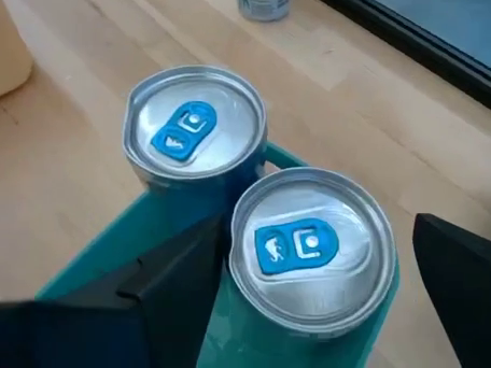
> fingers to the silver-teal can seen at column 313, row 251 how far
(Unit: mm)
7 mm
